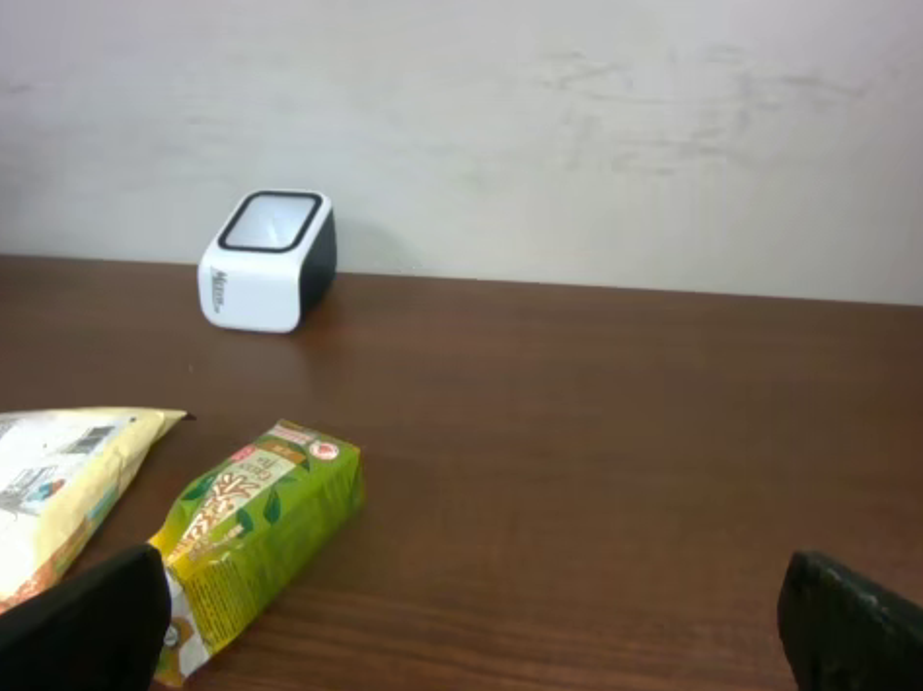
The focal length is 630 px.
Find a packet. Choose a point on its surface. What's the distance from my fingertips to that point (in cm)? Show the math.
Where the fingertips would meet: pixel (470, 580), depth ≈ 9.5 cm
Packet: pixel (263, 509), depth ≈ 28.3 cm
Forward = object depth - fingertip depth = 28.3 - 9.5 = 18.8 cm
Right of the fingertips ≈ -9.3 cm
Down from the fingertips ≈ 3.7 cm
Total distance = sqrt(forward^2 + right^2 + down^2) = sqrt(18.8^2 + (-9.3)^2 + 3.7^2) = 21.3 cm
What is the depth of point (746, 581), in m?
0.31
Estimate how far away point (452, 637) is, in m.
0.28
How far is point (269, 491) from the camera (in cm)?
29.0
